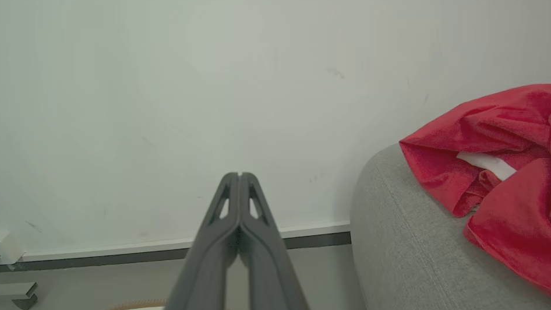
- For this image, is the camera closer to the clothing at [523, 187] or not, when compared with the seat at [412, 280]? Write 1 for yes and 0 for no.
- 1
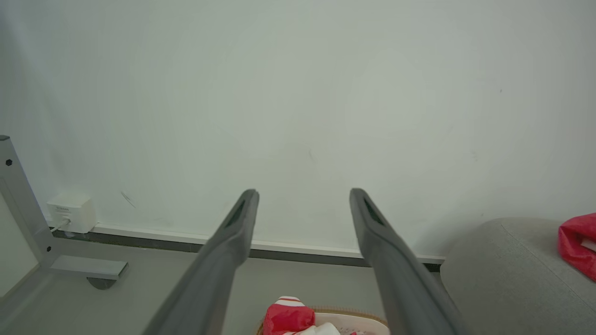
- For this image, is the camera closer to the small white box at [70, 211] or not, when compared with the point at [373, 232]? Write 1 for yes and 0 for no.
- 0
